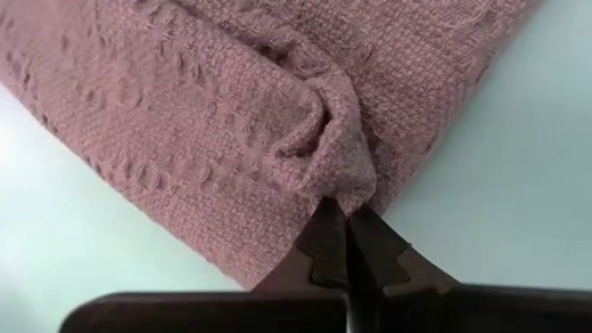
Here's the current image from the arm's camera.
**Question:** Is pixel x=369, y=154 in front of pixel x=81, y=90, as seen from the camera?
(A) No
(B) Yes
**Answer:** B

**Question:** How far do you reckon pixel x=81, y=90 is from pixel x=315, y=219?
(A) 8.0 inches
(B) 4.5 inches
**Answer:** B

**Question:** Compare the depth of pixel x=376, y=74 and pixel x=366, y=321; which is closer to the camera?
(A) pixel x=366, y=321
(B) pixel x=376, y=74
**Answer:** A

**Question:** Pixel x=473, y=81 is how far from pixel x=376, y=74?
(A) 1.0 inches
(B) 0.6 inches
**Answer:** A

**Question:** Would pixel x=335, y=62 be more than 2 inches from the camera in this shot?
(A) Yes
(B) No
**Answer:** A

